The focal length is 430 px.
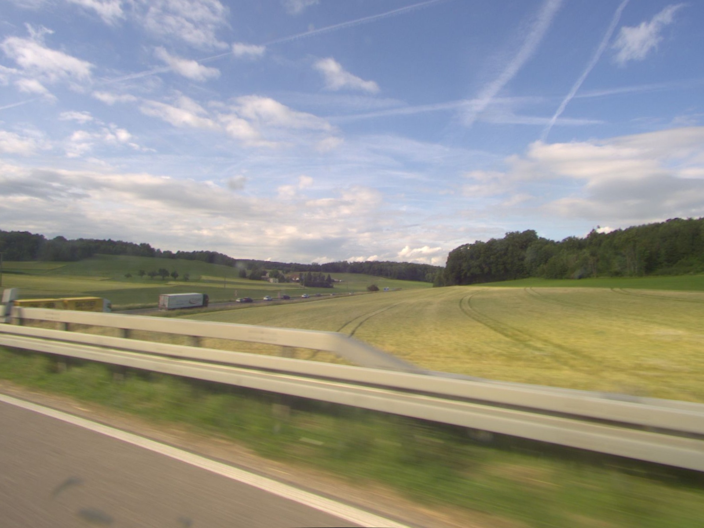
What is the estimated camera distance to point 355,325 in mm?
49584

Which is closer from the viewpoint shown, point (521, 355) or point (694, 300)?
point (521, 355)

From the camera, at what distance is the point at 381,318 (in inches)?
2236

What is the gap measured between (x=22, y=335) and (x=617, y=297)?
90.0m

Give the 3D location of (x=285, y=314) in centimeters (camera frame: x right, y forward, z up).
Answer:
(-1191, 7669, -862)

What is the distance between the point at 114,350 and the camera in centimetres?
516

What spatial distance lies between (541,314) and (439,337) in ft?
81.7

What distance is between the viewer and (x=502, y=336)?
35038 mm

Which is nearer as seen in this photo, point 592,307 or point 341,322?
point 341,322

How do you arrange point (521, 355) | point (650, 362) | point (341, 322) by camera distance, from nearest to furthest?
point (650, 362)
point (521, 355)
point (341, 322)

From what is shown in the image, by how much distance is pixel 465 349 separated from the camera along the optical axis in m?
29.8

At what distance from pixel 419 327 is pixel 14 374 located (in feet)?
134

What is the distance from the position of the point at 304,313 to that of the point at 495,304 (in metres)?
34.6

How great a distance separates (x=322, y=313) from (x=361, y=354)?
153ft

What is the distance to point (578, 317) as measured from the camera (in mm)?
49775

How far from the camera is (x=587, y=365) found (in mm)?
22638

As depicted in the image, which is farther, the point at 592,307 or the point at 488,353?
the point at 592,307

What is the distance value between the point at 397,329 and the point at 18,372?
128 ft

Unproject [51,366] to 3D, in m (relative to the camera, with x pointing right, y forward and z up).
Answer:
(-4.37, 6.16, -1.44)

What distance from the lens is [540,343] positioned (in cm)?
3084

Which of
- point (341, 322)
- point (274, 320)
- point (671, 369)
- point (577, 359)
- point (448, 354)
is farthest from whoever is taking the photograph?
point (274, 320)

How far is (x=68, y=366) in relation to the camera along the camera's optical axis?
6.08m

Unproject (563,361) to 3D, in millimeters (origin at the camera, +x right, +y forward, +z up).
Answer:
(11765, 24204, -5203)
